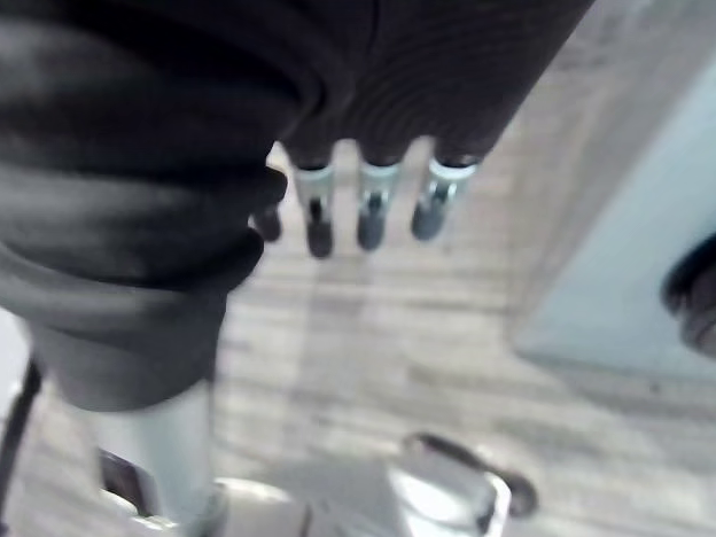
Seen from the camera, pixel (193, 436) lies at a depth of nine centimetres.
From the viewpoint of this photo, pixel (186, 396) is eight centimetres away.
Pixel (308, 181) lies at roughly thirteen centimetres from the camera.
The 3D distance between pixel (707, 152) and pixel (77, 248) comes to twenty-two centimetres.
